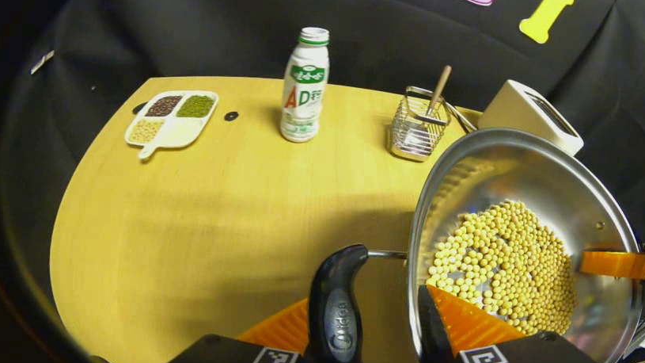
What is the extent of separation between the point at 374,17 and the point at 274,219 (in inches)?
20.24

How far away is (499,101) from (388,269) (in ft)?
1.563

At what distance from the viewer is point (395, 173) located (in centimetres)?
39.4

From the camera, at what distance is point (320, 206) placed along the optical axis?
13.33 inches

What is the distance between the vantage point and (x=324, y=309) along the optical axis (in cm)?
8.7

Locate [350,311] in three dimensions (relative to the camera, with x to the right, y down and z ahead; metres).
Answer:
(0.008, 0.058, 0.087)

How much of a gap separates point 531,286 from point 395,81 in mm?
611

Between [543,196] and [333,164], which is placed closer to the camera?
[543,196]

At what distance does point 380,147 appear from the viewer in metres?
0.433

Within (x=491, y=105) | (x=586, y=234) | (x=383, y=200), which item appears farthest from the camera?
(x=491, y=105)

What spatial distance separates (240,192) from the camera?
338 millimetres

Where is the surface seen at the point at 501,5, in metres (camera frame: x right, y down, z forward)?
(0.431, -0.533, 0.380)

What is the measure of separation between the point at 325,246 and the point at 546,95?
97.7 cm

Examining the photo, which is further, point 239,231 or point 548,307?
point 239,231

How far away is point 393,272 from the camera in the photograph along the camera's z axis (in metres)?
0.284

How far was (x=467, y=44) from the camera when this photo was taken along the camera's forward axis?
0.499 m

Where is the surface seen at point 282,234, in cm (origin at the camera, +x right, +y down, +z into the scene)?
(-5.1, 7.4, 30.4)

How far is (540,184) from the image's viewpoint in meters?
0.199

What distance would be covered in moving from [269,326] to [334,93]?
21.00 inches

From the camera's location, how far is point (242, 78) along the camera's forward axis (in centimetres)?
53.6

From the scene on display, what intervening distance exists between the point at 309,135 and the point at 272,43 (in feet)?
1.008

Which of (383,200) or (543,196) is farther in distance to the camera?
(383,200)

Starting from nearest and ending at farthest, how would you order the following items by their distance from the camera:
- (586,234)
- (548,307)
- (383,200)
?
(548,307) < (586,234) < (383,200)
